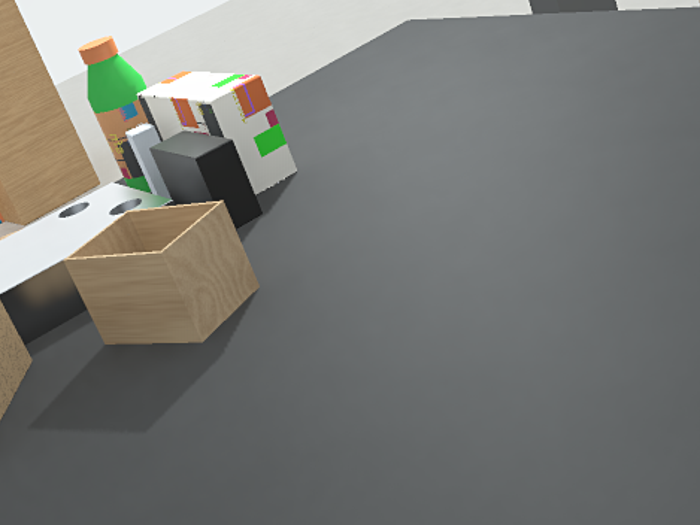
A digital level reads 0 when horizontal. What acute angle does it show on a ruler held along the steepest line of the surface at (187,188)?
90 deg.
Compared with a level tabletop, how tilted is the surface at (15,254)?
0 deg.
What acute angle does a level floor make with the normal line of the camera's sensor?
23 deg.
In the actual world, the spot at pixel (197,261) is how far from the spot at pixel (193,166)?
6.1 in.
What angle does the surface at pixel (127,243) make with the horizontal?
90 deg.
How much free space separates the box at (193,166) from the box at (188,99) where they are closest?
0.4 in.
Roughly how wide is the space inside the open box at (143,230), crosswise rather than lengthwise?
2.4 in.
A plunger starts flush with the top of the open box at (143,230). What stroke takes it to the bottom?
2.4 in.
